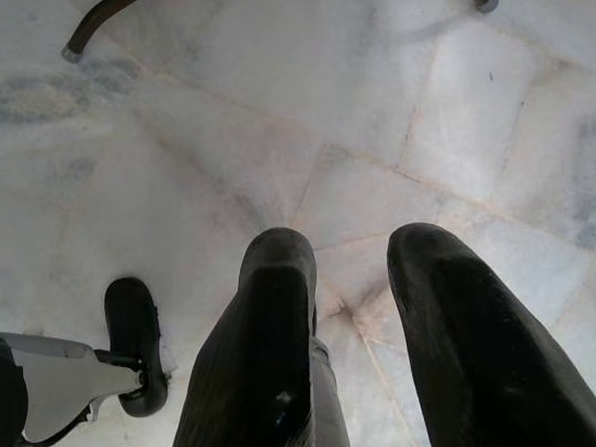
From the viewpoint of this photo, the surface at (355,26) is 0.661 m away.
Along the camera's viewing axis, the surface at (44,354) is 0.358 m out.
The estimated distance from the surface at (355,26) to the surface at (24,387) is 0.611 m.
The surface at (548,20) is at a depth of 0.666 m.
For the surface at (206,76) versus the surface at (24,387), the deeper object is the surface at (206,76).
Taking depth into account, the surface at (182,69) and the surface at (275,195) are 0.237 m apart.
